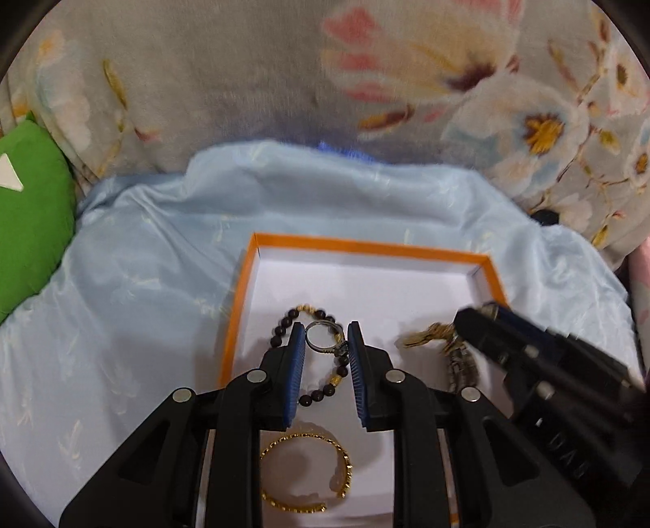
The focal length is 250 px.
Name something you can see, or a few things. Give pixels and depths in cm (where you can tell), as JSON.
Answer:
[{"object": "dark bead bracelet", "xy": [312, 365]}, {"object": "floral plush blanket", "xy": [284, 73], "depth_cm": 17.2}, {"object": "satin cloth", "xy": [135, 284], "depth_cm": 17.4}, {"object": "green cushion", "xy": [28, 211]}, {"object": "orange-rimmed box", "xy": [365, 245], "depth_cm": 18.8}, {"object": "gold watch", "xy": [442, 341], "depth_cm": 17.0}]

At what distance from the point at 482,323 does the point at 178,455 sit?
0.131m

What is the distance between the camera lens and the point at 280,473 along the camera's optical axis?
10.8cm

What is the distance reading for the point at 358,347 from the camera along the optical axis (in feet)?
0.322

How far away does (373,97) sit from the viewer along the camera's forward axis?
0.624 ft

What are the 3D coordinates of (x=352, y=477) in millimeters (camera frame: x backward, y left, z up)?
(-111, -17, -131)

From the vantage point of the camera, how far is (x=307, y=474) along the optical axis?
11.0cm

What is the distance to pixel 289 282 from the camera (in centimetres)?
19.0

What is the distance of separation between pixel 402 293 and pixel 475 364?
83 millimetres

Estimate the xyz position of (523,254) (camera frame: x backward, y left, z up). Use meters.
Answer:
(-0.206, -0.212, 0.010)

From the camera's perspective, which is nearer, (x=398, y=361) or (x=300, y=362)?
(x=300, y=362)

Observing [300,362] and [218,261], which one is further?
[218,261]

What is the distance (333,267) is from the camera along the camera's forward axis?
20.0 centimetres

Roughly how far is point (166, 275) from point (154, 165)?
15.5 centimetres

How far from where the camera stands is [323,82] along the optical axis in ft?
0.592

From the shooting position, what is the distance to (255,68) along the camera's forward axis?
0.540 ft

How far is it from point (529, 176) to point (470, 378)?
27.9cm

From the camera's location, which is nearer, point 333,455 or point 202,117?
point 333,455
